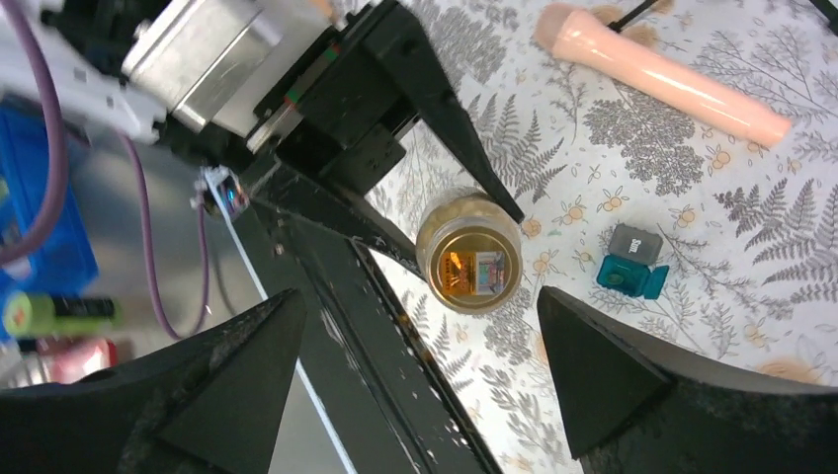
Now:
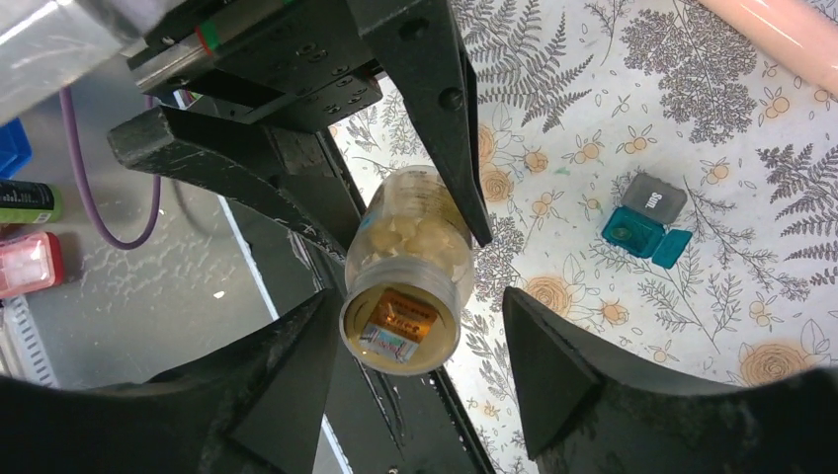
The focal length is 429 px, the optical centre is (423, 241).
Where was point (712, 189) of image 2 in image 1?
[684, 231]
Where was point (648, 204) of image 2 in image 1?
[631, 250]
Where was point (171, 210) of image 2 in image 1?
[217, 309]
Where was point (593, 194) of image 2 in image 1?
[584, 248]
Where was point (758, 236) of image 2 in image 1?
[734, 266]
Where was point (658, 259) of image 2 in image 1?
[649, 295]
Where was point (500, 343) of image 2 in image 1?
[523, 394]
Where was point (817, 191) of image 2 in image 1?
[773, 222]
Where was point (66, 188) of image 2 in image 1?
[126, 298]
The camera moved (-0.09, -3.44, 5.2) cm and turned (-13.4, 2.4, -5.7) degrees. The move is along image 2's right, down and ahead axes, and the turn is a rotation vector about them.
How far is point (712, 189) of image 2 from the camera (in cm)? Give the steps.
Same point in image 1: (684, 231)
Lens distortion: small
With the camera's turn undone = (684, 231) rotated by (13.4, -2.4, 5.7) degrees = (671, 156)
Disparity in x = 671 - 712 = -41 px
Pixels from centre = 671 - 423 = 248 px
Depth = (focal length * move right - pixels from centre * move ahead) / disparity = (429 * (-0.09) - 248 * 5.2) / (-41) = (-38.61 - 1289.6) / (-41) = -1328.21 / (-41) = 32.4 cm
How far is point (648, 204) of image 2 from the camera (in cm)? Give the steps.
Same point in image 1: (631, 250)
Lens distortion: small
With the camera's turn undone = (631, 250) rotated by (13.4, -2.4, 5.7) degrees = (616, 169)
Disparity in y = 169 - 204 = -35 px
Pixels from centre = 169 - 241 = -72 px
Depth = (focal length * move down - pixels from centre * move ahead) / disparity = (429 * (-3.44) - (-72) * 5.2) / (-35) = (-1475.76 - (-374.4)) / (-35) = -1101.36 / (-35) = 31.5 cm
